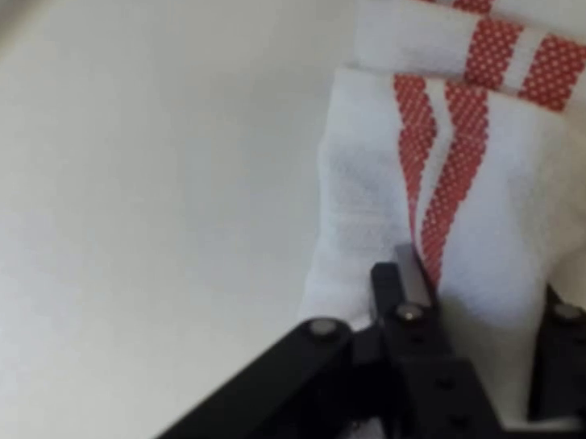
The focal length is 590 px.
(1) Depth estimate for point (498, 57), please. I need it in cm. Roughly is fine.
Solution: Depth: 14 cm.
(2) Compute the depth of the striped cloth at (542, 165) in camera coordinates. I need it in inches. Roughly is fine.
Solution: Approximately 5 in.
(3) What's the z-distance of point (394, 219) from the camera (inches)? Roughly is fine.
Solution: It's roughly 6 in from the lens.
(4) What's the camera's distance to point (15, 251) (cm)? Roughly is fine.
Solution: Point (15, 251) sits about 23 cm away.
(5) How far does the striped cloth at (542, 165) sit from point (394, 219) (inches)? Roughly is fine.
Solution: I'd say 2 in.
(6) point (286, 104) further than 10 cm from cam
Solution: yes
